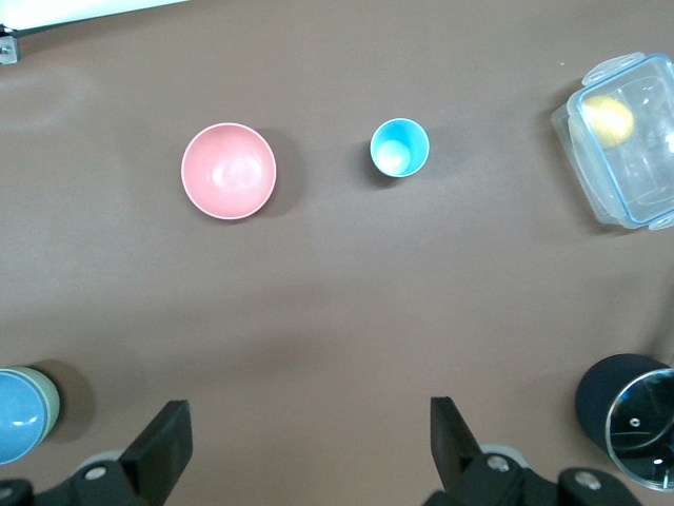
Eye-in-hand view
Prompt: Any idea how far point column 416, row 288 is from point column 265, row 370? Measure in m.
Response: I get 0.270 m.

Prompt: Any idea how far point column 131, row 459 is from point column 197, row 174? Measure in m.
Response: I get 0.534 m.

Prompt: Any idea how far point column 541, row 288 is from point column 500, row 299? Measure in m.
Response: I get 0.065 m.

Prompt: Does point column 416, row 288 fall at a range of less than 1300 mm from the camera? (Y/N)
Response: Y

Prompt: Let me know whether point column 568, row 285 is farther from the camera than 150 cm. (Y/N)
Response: N

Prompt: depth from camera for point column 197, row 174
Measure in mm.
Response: Looks like 595 mm.

